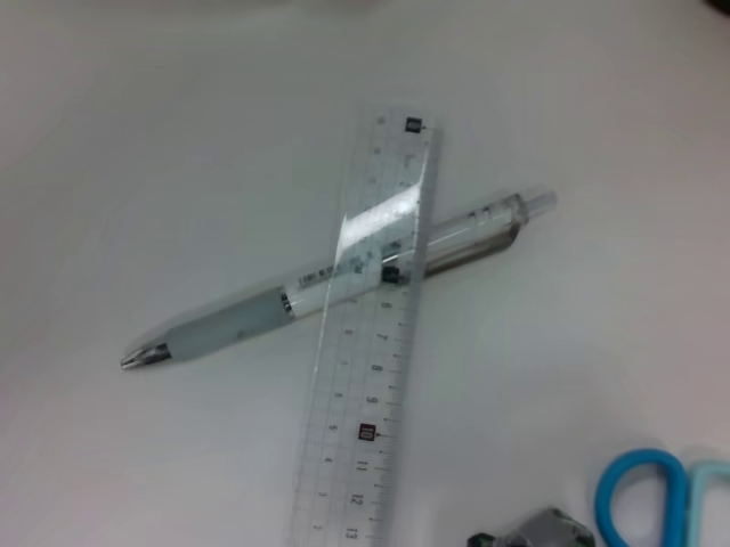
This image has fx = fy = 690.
Prompt: Depth reading at pixel (x=24, y=411)? Tell me briefly.
Response: Pixel (x=24, y=411) sits 0.220 meters from the camera.

Prompt: Tell me how far into the scene pixel (x=682, y=368) sits, measured from the camera. Tell me briefly.
Response: Pixel (x=682, y=368) lies at roughly 0.222 meters from the camera.

Prompt: What distance is pixel (x=667, y=418) from the camera at? Tell me briefly.
Response: The range from the camera to pixel (x=667, y=418) is 0.218 meters.

Prompt: Going by depth from the camera, is pixel (x=413, y=50) the nearer one relative to pixel (x=405, y=465)?
Response: No

